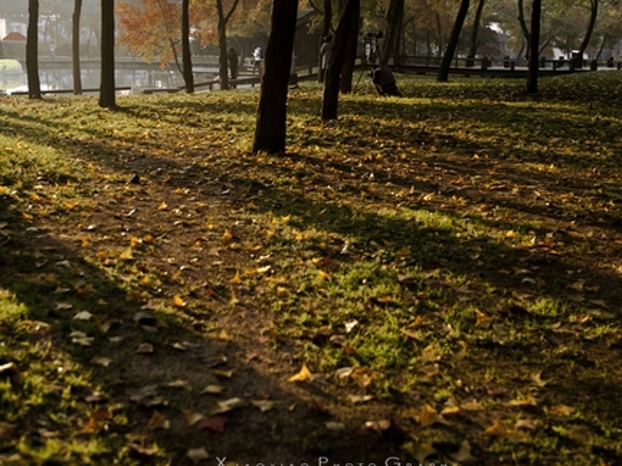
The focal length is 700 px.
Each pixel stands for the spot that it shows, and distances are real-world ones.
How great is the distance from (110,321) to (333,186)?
16.2 feet

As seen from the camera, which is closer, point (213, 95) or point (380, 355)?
point (380, 355)

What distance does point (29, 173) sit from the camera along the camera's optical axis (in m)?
8.81

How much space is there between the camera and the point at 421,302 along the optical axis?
560 cm

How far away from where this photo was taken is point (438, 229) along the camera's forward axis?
7407 mm

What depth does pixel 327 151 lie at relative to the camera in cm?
1171

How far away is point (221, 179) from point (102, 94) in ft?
31.5

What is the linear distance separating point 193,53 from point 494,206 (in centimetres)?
5898

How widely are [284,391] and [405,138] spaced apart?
374 inches

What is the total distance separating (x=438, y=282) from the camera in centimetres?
602

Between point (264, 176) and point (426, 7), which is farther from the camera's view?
point (426, 7)

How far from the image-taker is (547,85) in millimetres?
22825

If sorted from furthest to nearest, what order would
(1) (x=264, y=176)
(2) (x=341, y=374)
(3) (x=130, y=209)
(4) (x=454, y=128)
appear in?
(4) (x=454, y=128), (1) (x=264, y=176), (3) (x=130, y=209), (2) (x=341, y=374)

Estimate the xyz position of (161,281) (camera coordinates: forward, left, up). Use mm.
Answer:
(5779, 1215, -392)

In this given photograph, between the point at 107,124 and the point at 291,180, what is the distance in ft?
20.6

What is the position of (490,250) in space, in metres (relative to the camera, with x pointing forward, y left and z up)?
(6.79, -1.74, -0.17)

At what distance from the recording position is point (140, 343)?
4634 mm

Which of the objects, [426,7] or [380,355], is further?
[426,7]

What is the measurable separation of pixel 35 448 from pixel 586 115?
14.5 meters

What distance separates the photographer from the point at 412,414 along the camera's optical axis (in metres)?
3.99

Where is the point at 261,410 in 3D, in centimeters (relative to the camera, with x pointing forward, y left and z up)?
(396, 28, -99)

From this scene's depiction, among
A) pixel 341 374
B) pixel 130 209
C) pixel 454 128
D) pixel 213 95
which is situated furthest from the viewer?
pixel 213 95

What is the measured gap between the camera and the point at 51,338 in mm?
4496
